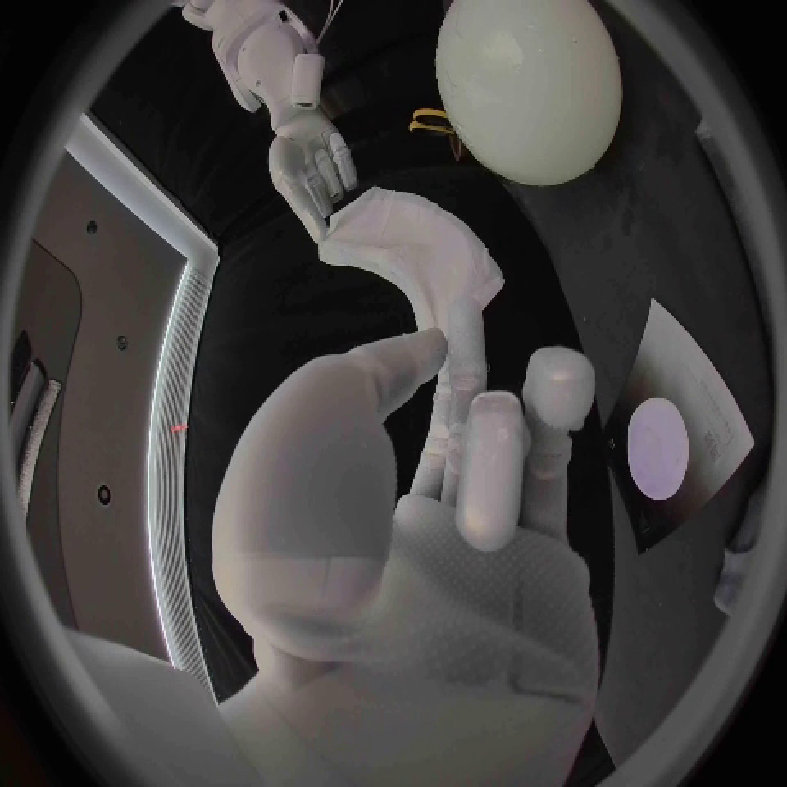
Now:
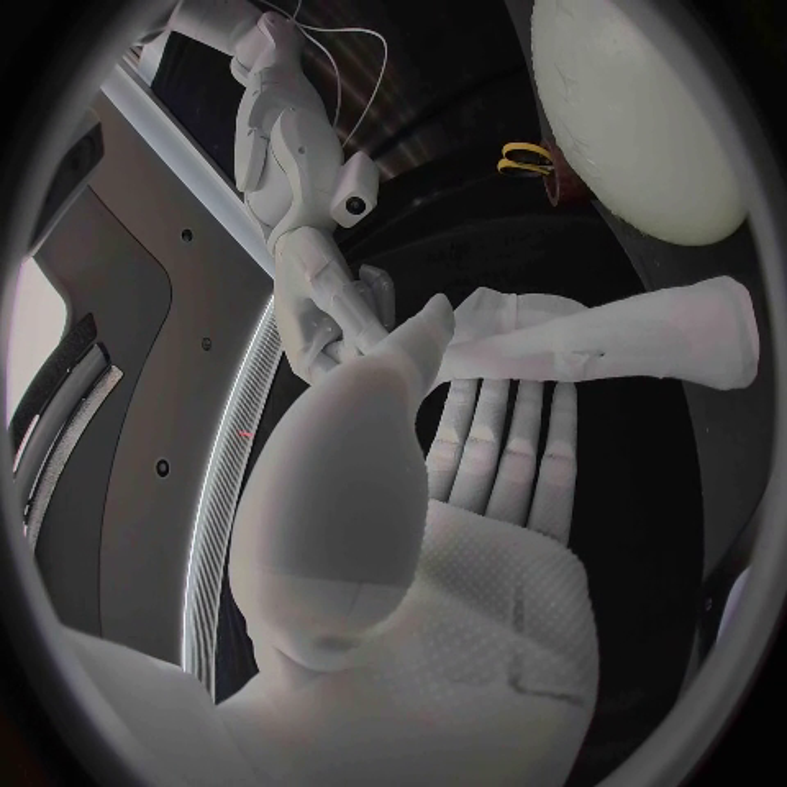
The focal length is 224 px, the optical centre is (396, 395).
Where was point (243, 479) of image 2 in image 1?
[184, 480]
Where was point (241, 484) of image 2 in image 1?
[184, 486]
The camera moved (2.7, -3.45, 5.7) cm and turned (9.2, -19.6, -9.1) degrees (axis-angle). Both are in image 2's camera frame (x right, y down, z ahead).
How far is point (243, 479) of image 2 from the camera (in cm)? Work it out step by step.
Match in image 1: (184, 480)
Lens distortion: too large to triangulate
Depth by eye ≈ 100.5 cm
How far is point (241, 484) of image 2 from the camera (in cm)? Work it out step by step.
Match in image 1: (184, 486)
Lens distortion: too large to triangulate
Depth by eye ≈ 98.9 cm
